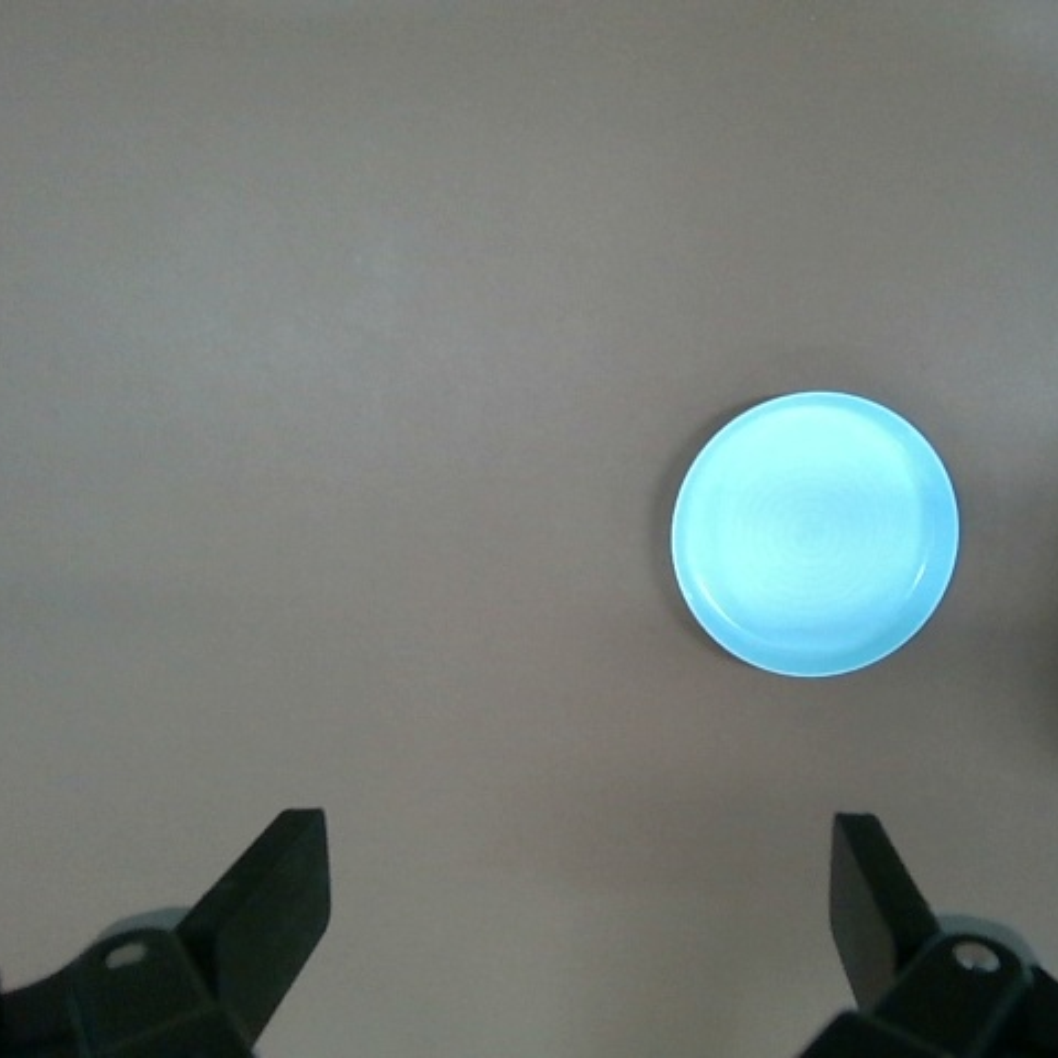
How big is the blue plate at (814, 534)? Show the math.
Actual span ≈ 18.3 cm
Opposite edges: (673, 534), (957, 534)
Span in the image = 957 − 673 = 284 px
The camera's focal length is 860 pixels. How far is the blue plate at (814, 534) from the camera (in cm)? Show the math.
Distance from the camera = focal length × actual span ÷ span in the image = 860 × 18.3 ÷ 284 = 55.4 cm
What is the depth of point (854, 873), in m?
0.134
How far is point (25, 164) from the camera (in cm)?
52.7
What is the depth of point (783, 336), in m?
0.548
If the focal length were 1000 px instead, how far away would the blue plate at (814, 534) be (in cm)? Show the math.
Distance from the camera = focal length × actual span ÷ span in the image = 1000 × 18.3 ÷ 284 = 64.4 cm
